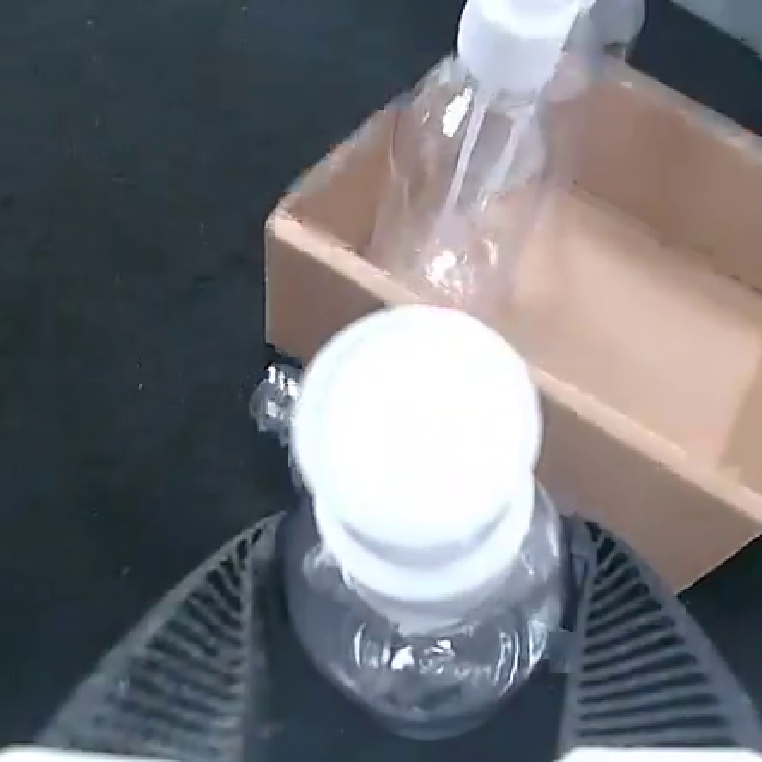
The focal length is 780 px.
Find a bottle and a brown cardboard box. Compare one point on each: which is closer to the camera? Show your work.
Bottle: pixel (388, 541), depth ~ 8.0 cm
Brown cardboard box: pixel (689, 275), depth ~ 29.8 cm
Compare the depths: 8.0 < 29.8
Answer: bottle
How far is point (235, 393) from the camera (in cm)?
23.8
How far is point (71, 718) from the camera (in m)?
0.082
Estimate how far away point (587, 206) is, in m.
0.309
